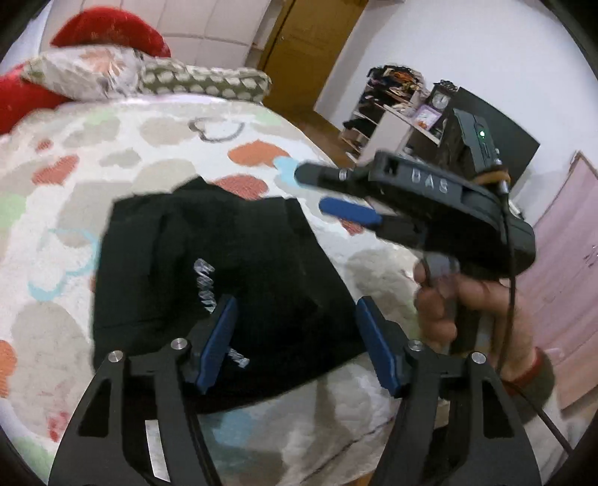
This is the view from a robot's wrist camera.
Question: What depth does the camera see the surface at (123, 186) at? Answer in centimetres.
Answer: 21.8 centimeters

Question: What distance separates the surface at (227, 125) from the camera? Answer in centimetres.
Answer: 41.3 centimeters

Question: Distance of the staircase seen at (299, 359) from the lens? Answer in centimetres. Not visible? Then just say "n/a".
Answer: n/a

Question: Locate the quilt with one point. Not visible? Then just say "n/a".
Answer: (112, 150)

